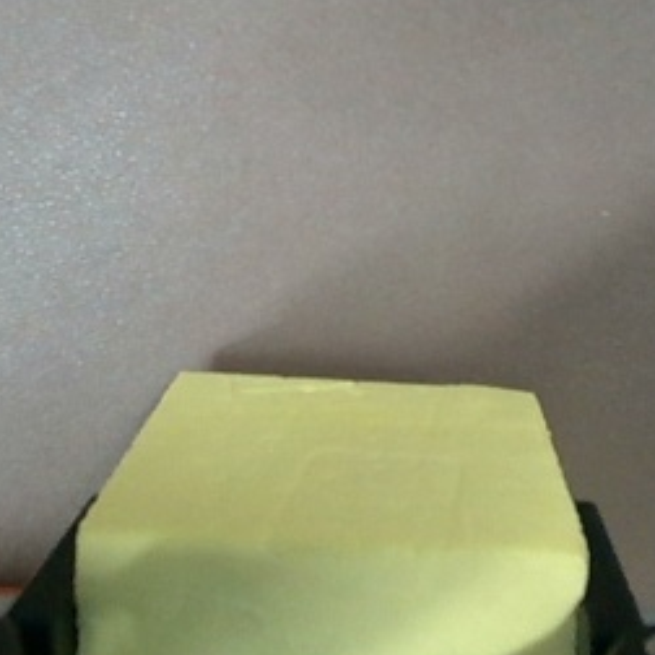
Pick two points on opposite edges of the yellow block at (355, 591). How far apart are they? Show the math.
True span ≈ 6.3 cm
Edge pixels: (76, 591), (580, 591)
Span in the image = 580 − 76 = 504 px
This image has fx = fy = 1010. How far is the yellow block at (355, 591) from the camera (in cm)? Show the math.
Distance from the camera = focal length × true span / span in the image = 1010 × 6.3 / 504 = 12.6 cm
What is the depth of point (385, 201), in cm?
18.3
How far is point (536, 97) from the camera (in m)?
0.180
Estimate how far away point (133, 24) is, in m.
0.179
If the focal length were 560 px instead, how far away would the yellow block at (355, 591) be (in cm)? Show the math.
Distance from the camera = focal length × true span / span in the image = 560 × 6.3 / 504 = 7.0 cm
